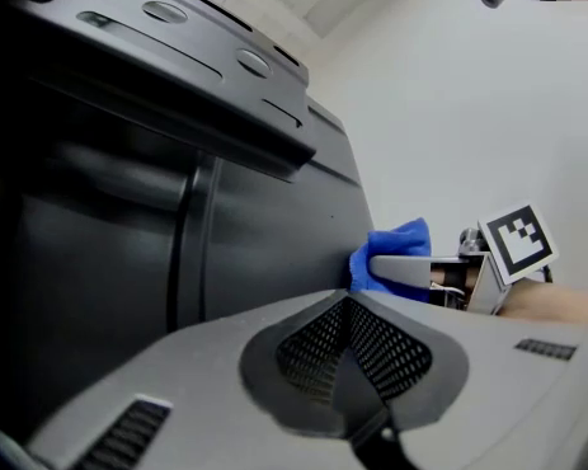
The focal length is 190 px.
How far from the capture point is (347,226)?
26.4cm

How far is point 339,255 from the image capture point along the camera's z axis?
0.760 ft

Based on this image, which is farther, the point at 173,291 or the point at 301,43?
the point at 301,43

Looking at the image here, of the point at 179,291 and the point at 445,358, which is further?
the point at 179,291

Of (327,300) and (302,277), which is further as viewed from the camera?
(302,277)

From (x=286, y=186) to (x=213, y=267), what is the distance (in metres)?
0.119

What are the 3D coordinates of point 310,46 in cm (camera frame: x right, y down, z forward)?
(5.5, -140.5, 102.5)

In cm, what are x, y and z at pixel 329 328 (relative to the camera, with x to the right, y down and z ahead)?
(1.7, 5.0, 9.7)

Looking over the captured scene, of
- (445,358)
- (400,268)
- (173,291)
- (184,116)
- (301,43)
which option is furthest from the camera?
(301,43)

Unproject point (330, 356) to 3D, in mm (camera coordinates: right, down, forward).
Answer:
(18, 69, 100)

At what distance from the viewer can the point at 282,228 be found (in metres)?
0.192

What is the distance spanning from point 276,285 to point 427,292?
15.0cm

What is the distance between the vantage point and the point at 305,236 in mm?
208

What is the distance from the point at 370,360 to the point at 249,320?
0.065m

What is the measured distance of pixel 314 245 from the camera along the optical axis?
0.212m

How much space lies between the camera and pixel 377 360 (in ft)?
0.275

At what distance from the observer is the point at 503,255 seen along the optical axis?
104 millimetres

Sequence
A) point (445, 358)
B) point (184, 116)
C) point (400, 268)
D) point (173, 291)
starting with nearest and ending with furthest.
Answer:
point (445, 358)
point (184, 116)
point (173, 291)
point (400, 268)

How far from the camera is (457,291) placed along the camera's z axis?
14.4 centimetres

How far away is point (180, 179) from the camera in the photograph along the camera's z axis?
14.3 centimetres

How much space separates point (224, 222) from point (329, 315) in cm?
10.7

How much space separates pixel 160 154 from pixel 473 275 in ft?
0.966

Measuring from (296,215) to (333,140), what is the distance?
0.219 meters
